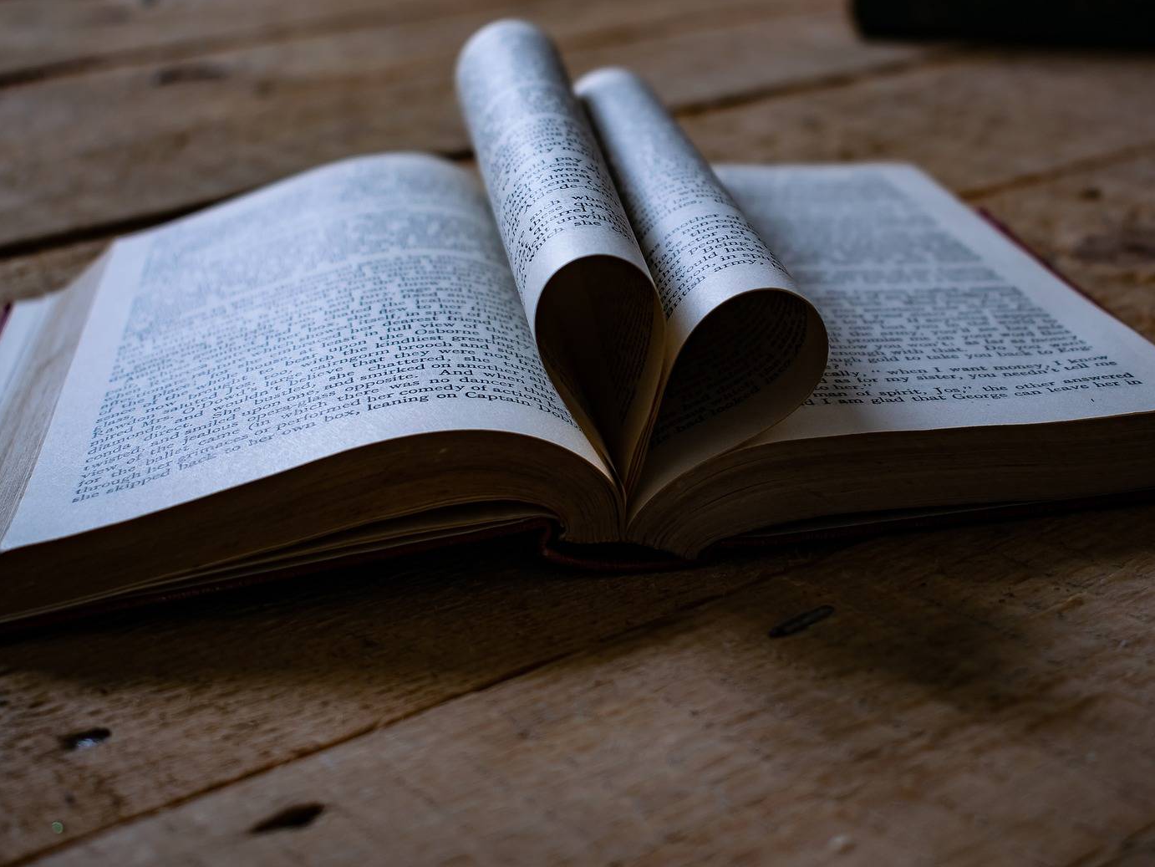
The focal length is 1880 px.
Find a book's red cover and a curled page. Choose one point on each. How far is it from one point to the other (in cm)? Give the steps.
Book's red cover: at (539, 524), depth ≈ 33.4 cm
Curled page: at (565, 238), depth ≈ 33.1 cm
Gap across the image ≈ 5.1 cm
Depth gap = 33.4 - 33.1 = 0.3 cm
Straight-line distance = sqrt(gap across the image^2 + depth gap^2) = sqrt(5.1^2 + 0.3^2) = 5.1 cm
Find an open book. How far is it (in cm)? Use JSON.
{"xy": [534, 369], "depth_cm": 34.9}
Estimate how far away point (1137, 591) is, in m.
0.328
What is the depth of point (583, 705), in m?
0.310
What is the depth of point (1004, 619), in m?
0.324
